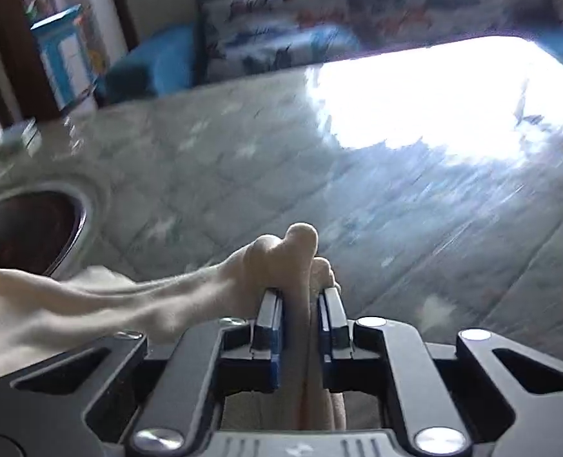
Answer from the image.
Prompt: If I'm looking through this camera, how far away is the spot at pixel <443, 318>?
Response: ~22.5 centimetres

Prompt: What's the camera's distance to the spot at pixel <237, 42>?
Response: ~178.3 centimetres

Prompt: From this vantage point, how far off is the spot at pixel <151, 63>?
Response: ~144.9 centimetres

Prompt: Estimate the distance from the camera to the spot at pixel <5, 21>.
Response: ~215.7 centimetres

